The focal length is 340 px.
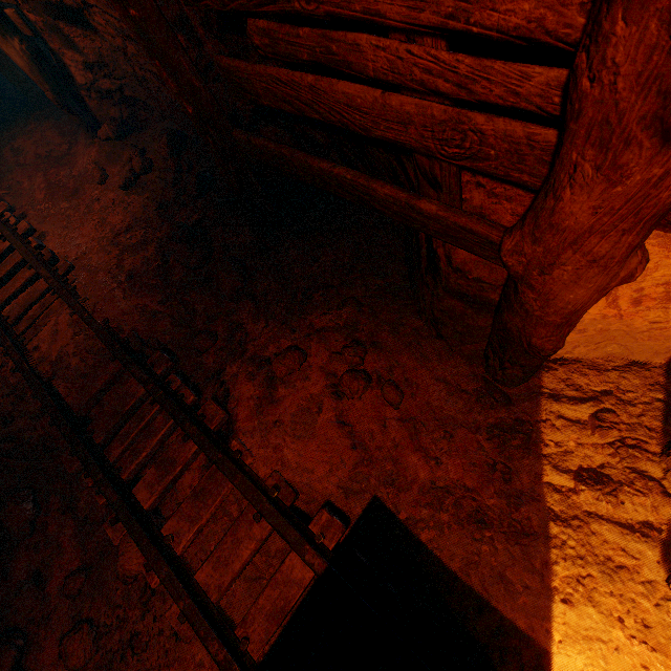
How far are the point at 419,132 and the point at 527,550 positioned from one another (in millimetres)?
2305

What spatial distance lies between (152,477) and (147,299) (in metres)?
1.73

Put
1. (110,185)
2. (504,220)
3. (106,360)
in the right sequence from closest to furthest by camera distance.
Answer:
1. (504,220)
2. (106,360)
3. (110,185)

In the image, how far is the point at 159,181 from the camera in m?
4.26

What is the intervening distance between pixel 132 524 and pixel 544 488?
2762 millimetres

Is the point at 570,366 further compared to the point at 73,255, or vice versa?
the point at 73,255

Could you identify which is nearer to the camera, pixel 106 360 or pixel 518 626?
pixel 518 626

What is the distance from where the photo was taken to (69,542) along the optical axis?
2.73m

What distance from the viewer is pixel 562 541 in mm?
1937

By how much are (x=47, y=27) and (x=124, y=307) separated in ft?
11.8

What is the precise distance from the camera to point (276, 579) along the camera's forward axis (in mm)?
2086

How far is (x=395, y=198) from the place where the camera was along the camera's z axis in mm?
1932

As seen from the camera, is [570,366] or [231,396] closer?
[570,366]

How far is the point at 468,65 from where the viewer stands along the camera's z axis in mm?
1138

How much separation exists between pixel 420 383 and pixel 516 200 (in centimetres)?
136

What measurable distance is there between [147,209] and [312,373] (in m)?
3.20

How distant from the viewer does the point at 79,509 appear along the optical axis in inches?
112

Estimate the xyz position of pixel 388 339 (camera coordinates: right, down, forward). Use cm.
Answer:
(42, 3, 269)

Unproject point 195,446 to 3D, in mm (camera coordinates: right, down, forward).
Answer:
(-1071, 847, 2568)

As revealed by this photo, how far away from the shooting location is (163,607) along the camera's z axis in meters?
2.25

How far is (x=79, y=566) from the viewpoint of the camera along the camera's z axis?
2.61 m

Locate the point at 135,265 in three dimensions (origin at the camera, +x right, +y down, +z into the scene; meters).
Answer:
(-2.12, -0.74, 3.56)

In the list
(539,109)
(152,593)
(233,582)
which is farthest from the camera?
(152,593)
